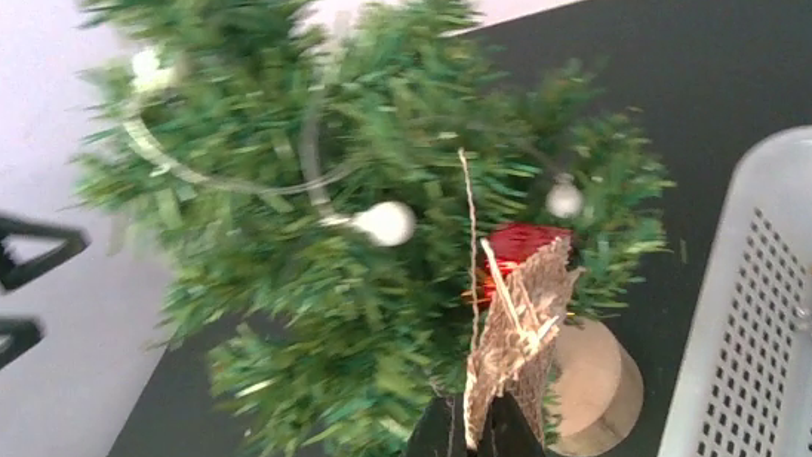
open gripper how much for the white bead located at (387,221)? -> 1.5cm
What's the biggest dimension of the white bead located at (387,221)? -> 2.1cm
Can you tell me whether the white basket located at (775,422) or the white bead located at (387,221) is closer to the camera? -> The white bead
